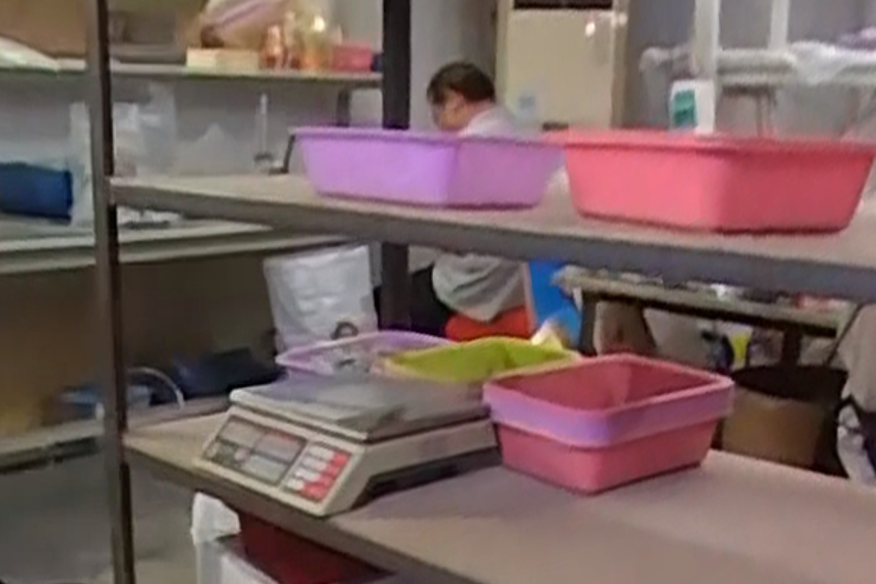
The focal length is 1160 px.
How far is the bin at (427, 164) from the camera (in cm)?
111.3
